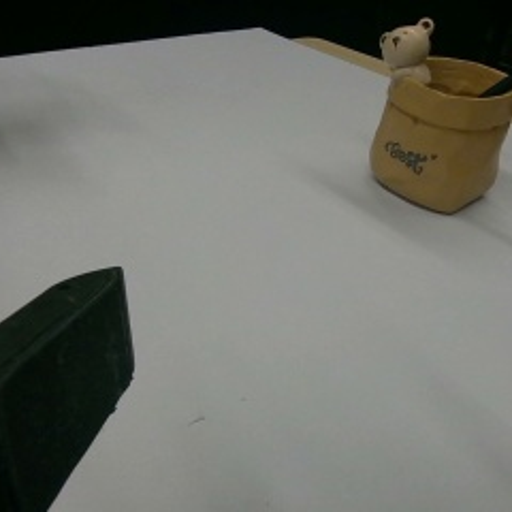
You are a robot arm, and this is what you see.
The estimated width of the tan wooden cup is 7 centimetres.
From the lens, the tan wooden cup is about 27 centimetres away.
